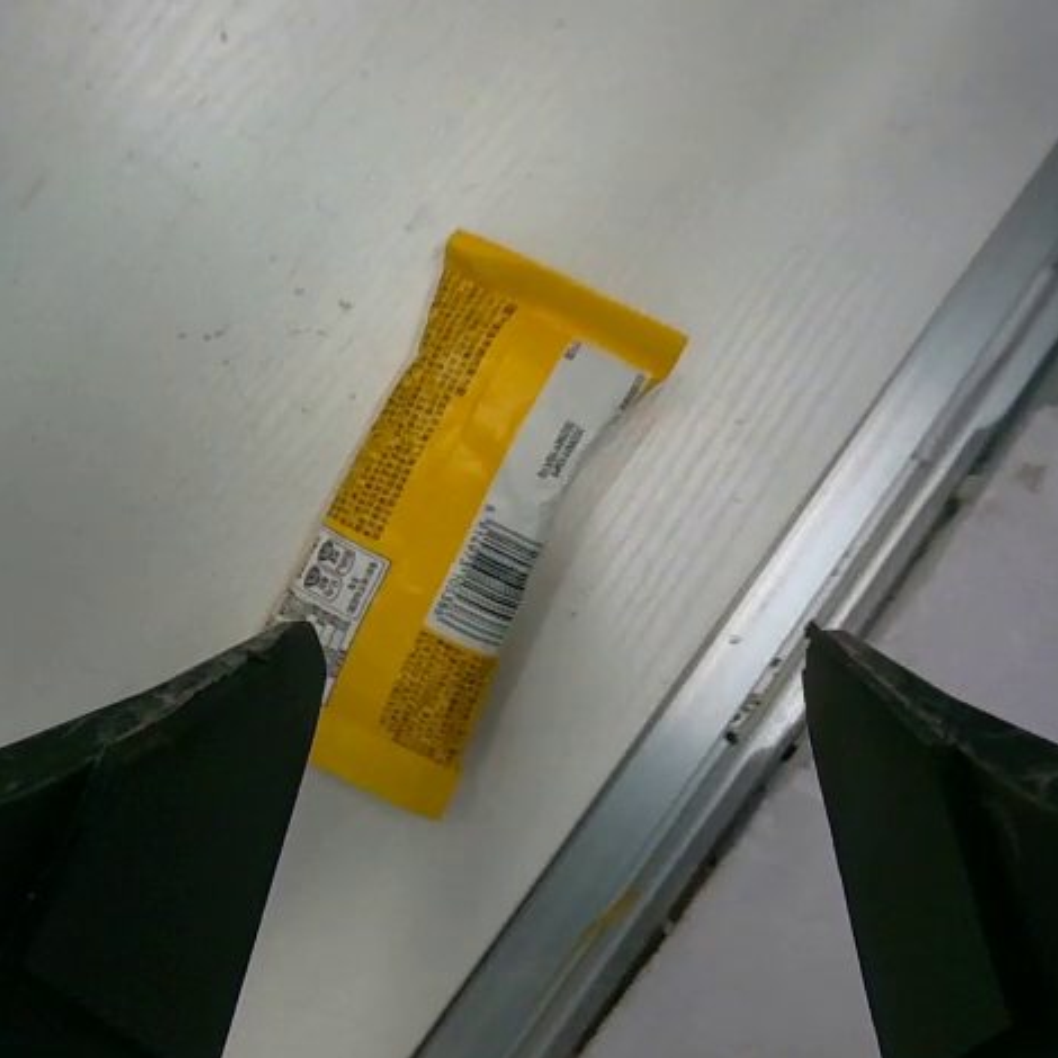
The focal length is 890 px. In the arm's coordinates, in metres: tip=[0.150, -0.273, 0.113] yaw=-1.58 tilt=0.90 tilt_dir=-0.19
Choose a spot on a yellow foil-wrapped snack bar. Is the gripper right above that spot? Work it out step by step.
Yellow foil-wrapped snack bar: at (410, 584)
Going straight down, the gripper lands at: (507, 614)
Offset right in the image ≈ -0.024 m
Offset up in the image ≈ 0.008 m
Image right, in the arm's axes = (cos(yaw), sin(yaw)) = (cos(-1.58), sin(-1.58)) = (-0.009, -1.000)
Image up, in the arm's axes = (-sin(yaw), cos(yaw)) = (1.000, -0.009)
Move = offset right × image right + offset up × image up = -0.024 × (-0.009, -1.000) + 0.008 × (1.000, -0.009) = (0.008, 0.024) m
New position = tip + move = (0.150, -0.273) + (0.008, 0.024) = (0.158, -0.249) m
Distance to move = √(0.008² + 0.024²) = 0.025 m
Lined up (within 0.02 m)? 0.025 ≥ 0.02, so no
